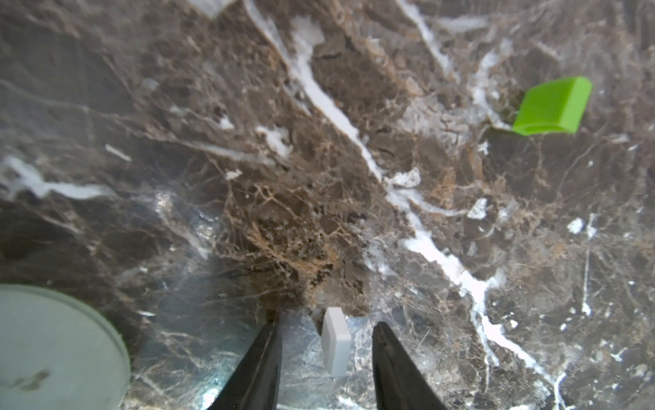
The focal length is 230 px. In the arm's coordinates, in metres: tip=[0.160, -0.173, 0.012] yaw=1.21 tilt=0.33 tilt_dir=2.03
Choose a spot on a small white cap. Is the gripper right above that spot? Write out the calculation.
Small white cap: pixel (334, 341)
Going straight down, the gripper lands at: (324, 334)
Offset right in the picture ≈ 0.001 m
Offset up in the picture ≈ 0.006 m, after correcting for the viewing angle (in raw pixels, the point is below the landing spot)
Picture right, in the arm's axes = (cos(yaw), sin(yaw)) = (cos(1.21), sin(1.21)) = (0.353, 0.936)
Picture up, in the arm's axes = (-sin(yaw), cos(yaw)) = (-0.936, 0.353)
Move = offset right * picture right + offset up * picture up = 0.001 * (0.353, 0.936) + 0.006 * (-0.936, 0.353) = (-0.005, 0.003) m
Target = tip + move = (0.160, -0.173) + (-0.005, 0.003) = (0.155, -0.170) m
Distance to move = sqrt((-0.005)^2 + 0.003^2) = 0.006 m
Lined up (within 0.02 m)? 0.006 < 0.02, so yes
